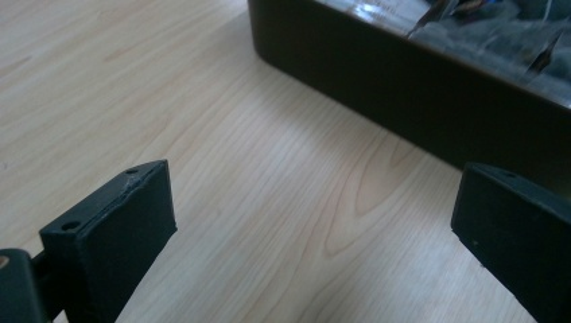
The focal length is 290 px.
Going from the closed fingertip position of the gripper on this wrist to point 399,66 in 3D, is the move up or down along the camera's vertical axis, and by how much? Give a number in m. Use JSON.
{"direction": "up", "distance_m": 0.056}

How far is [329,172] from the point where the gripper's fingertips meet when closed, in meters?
0.06

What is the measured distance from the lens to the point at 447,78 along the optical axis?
0.14m

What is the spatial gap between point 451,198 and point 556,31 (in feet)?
0.35

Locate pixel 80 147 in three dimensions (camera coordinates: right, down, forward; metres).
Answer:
(-0.132, -0.009, 0.186)

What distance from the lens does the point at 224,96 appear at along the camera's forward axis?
0.677 ft

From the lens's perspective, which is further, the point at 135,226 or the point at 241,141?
the point at 241,141

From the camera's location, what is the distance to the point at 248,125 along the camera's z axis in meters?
0.19

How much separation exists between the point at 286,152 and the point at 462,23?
0.433 ft

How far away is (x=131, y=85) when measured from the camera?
214 mm

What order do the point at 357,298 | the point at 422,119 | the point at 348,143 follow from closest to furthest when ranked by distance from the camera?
1. the point at 357,298
2. the point at 422,119
3. the point at 348,143

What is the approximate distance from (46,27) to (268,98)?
0.720ft

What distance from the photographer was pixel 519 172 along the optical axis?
14.5 centimetres

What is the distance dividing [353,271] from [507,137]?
9.7cm

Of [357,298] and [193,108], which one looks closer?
[357,298]

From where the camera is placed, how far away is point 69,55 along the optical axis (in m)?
0.23

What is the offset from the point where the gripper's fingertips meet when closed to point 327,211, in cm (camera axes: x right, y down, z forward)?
(1.3, 2.0, 4.6)

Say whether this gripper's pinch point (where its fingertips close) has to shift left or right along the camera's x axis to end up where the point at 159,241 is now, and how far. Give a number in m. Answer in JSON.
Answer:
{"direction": "left", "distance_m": 0.044}

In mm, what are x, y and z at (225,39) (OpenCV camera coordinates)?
(-49, -100, 240)

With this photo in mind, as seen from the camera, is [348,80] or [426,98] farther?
[348,80]

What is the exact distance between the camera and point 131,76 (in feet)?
0.72

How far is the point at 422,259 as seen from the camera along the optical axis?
145 mm

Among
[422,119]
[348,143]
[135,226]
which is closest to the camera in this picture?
[135,226]

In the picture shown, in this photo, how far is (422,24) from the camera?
0.20 meters

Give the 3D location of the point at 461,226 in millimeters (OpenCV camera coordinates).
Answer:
(51, 19, 84)

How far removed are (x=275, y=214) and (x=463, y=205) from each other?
97mm

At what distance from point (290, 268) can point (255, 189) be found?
48 mm
